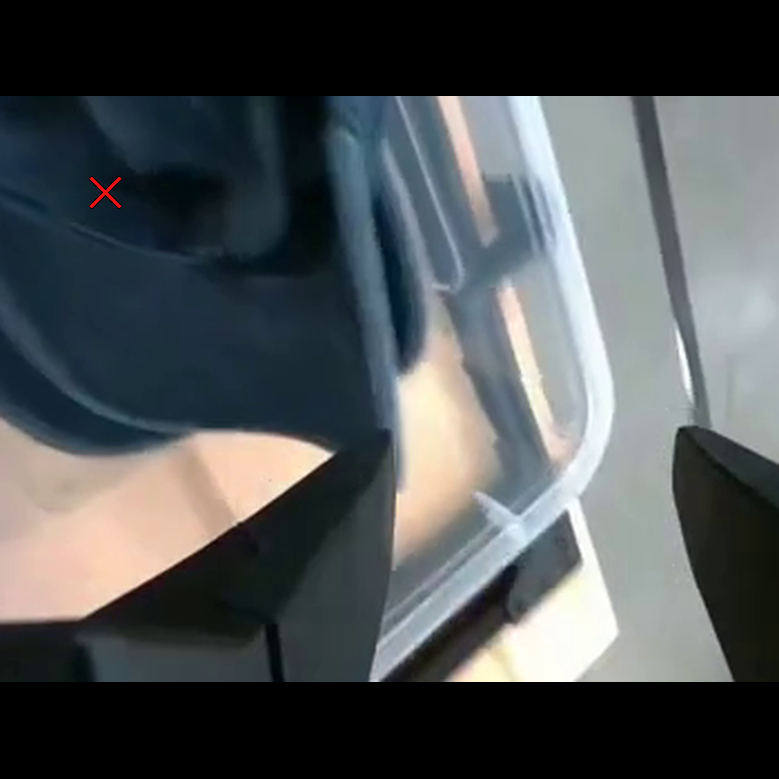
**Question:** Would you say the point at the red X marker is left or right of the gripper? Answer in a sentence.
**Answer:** To line up with the point at the red X marker, the gripper must shift left.

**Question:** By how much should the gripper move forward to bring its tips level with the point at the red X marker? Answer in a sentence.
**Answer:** Along the gripper's pointing direction, the point at the red X marker lies ahead of the fingertips by 0.129 meters.

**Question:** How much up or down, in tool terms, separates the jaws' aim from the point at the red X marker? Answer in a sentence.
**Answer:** The vertical component of the point at the red X marker's offset from the gripper axis, in the wrist image, is 0.023 meters up.

